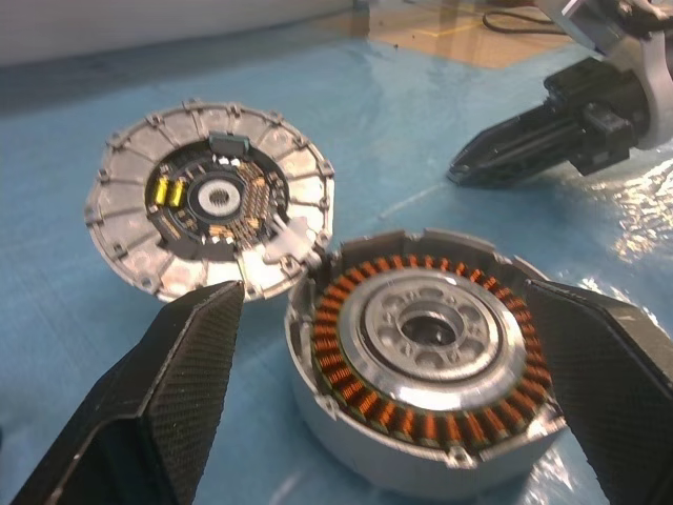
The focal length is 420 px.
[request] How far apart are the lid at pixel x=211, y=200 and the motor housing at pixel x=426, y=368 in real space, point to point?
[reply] 101 millimeters.
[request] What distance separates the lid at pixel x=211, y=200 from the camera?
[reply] 161 millimeters.
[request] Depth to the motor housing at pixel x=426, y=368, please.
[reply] 122 millimeters.
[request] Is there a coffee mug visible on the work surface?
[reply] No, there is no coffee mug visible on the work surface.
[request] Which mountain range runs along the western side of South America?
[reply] The Andes
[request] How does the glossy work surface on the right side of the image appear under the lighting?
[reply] Bright, with shiny reflections
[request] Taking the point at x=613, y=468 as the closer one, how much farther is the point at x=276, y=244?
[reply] 82 millimeters.
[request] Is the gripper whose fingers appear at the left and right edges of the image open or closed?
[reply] Open
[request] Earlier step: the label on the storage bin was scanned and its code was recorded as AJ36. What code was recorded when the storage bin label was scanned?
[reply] The code recorded for the storage bin was AJ36.
